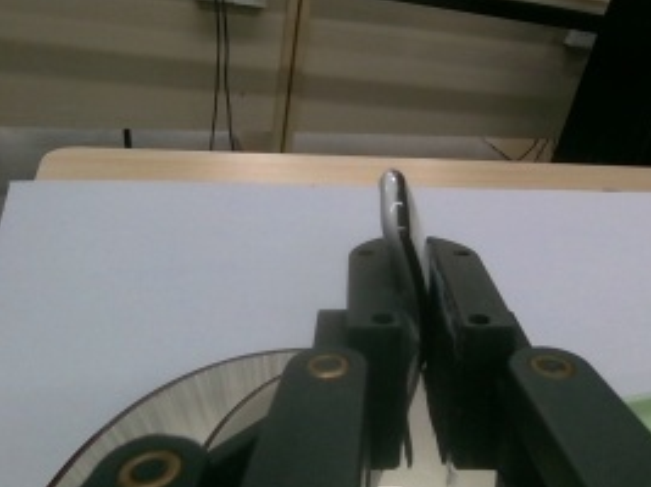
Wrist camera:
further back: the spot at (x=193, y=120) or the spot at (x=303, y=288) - The spot at (x=193, y=120).
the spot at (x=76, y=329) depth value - 257 mm.
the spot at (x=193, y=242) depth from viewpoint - 327 mm.
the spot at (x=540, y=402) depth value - 62 mm.
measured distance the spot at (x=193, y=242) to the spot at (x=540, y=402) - 286 mm.
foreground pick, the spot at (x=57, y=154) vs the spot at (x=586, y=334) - The spot at (x=586, y=334).
